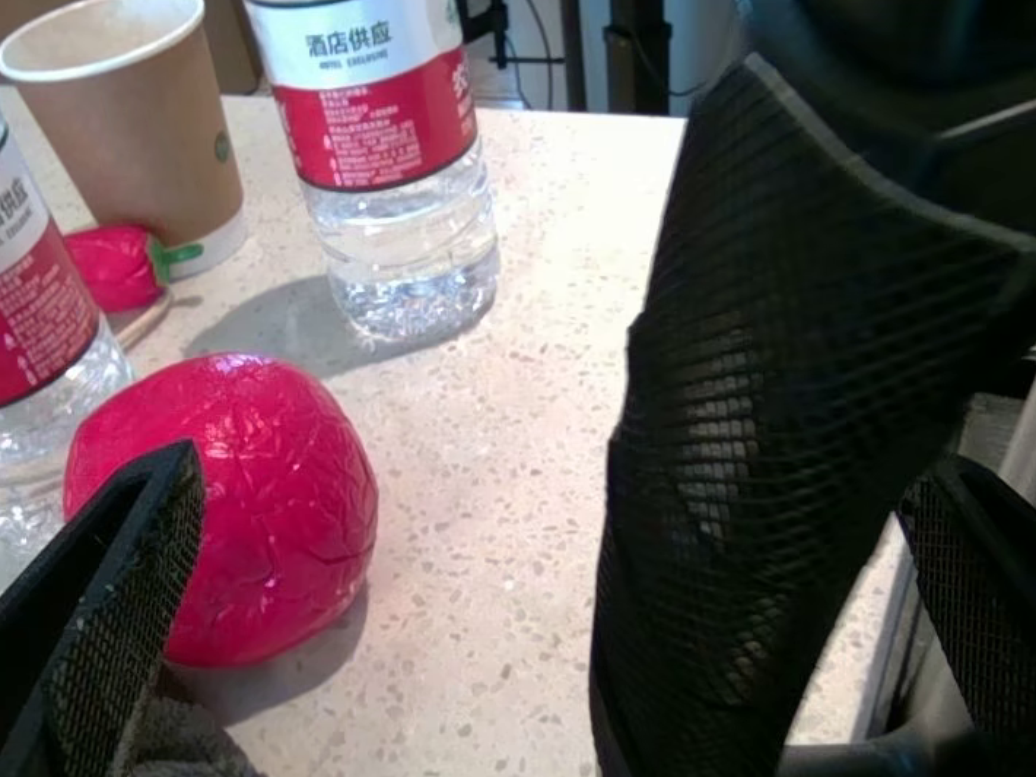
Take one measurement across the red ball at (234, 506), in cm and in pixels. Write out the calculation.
True size ≈ 7.4 cm
Opposite edges: (145, 379), (321, 629)
Size in pixels = sqrt((321 - 145)^2 + (629 - 379)^2) = 306 px
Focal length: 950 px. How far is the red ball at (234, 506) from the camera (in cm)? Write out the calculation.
Depth = focal length * true size / size in pixels = 950 * 7.4 / 306 = 23.0 cm
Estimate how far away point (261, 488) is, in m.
0.21
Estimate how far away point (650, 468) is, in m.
0.09
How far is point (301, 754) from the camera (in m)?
0.24
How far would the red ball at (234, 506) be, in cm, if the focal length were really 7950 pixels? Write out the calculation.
Depth = focal length * true size / size in pixels = 7950 * 7.4 / 306 = 192.3 cm
